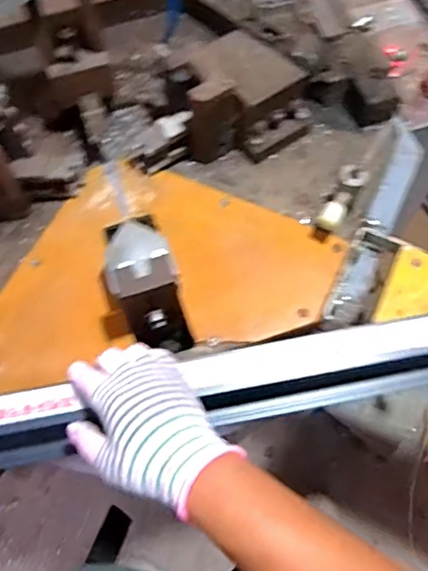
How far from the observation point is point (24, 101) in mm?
691

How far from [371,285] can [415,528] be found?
39.42 inches

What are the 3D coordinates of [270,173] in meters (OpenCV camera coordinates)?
(0.072, -0.145, 0.699)

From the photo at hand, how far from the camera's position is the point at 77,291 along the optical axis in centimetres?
64.2

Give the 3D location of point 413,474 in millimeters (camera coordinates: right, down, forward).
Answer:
(500, 469, 1455)

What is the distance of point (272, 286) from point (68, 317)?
23.7 centimetres

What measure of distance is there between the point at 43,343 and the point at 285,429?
3.317ft

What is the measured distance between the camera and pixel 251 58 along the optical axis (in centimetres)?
64.2

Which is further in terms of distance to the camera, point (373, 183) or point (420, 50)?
point (420, 50)

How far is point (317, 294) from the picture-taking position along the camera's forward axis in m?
0.64

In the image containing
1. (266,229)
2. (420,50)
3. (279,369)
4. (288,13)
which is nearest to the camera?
(279,369)

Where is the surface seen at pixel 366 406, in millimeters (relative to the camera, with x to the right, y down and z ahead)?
(374, 291, 1403)

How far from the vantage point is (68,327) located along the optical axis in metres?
0.64

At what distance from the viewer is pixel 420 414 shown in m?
1.49

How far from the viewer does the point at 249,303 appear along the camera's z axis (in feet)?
2.08

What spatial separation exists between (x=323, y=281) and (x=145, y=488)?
1.026ft

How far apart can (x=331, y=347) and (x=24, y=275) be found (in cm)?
35.8

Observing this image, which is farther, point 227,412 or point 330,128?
point 330,128

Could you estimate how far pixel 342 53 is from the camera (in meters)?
0.69

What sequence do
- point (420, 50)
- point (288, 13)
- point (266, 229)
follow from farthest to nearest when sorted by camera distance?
point (420, 50), point (288, 13), point (266, 229)

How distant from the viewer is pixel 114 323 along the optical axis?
2.070 feet

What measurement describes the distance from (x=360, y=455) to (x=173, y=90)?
1133mm
